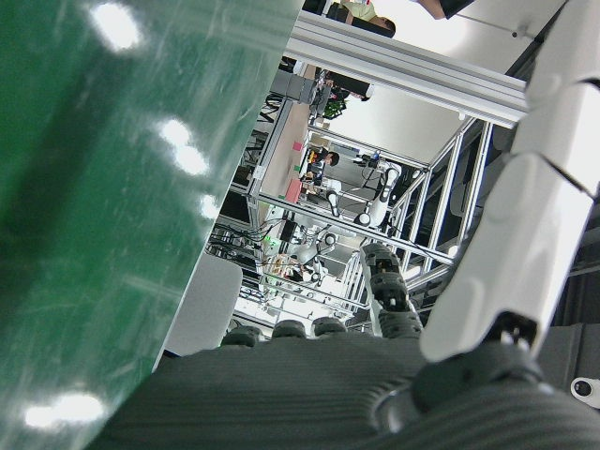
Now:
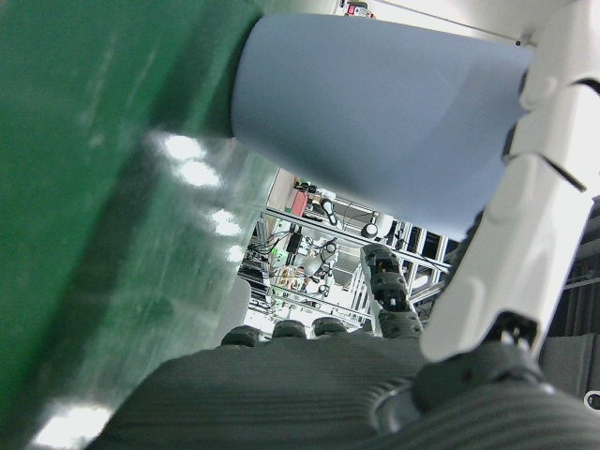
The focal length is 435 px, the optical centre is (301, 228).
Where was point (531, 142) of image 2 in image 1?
on the gripper
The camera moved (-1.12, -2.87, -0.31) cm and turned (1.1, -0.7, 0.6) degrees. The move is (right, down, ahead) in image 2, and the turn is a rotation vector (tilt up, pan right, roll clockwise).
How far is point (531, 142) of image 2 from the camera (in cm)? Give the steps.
Match in image 1: it moves with the camera, so can't triangulate
Depth by eye ≈ 8.0 cm
